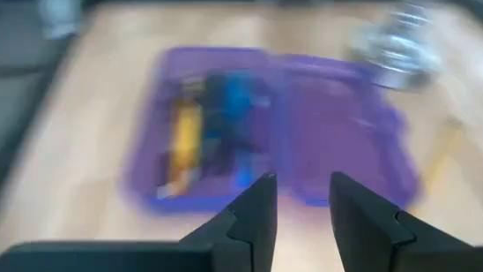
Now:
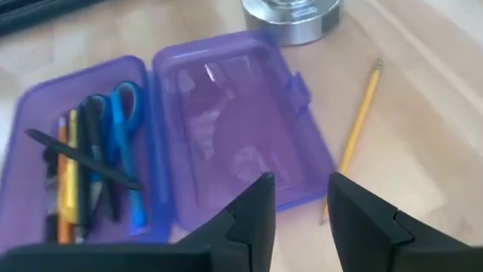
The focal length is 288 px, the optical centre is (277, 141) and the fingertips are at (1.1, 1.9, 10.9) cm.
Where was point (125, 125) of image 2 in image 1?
[245, 101]
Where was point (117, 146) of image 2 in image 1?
[234, 114]
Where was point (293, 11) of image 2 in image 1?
[391, 59]
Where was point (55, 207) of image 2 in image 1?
[168, 150]
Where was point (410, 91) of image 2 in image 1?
[478, 151]
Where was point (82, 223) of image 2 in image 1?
[196, 168]
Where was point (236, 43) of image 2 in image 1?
[340, 69]
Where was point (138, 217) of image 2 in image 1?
[242, 178]
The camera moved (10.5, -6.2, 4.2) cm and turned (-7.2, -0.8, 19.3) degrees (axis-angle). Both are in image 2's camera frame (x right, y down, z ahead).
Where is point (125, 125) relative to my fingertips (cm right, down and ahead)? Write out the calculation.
Same point in image 1: (245, 101)
Lens distortion: small
Without the rotation = (245, 101) rotated by (7.2, 0.8, -19.3) degrees = (231, 77)
Disparity in x = 231 - 125 = 106 px
Pixels from centre = 231 - 277 = -46 px
Depth = (focal length * move right - pixels from centre * move ahead) / disparity = (288 * 10.5 - (-46) * 4.2) / 106 = (3024 - (-193.2)) / 106 = 3217.2 / 106 = 30.4 cm
Right of the camera = (x - centre x) * depth / focal length = (125 - 277) * 30.4 / 288 = -16.0 cm
Down from the camera = (y - centre y) * depth / focal length = (125 - 141) * 30.4 / 288 = -1.7 cm
From the fingertips = (right, down, depth) - fingertips = (-16.0, -1.7, 30.4) - (1.1, 1.9, 10.9) = (-17.1, -3.6, 19.5) cm
Would closing now pinch that exact spot? no
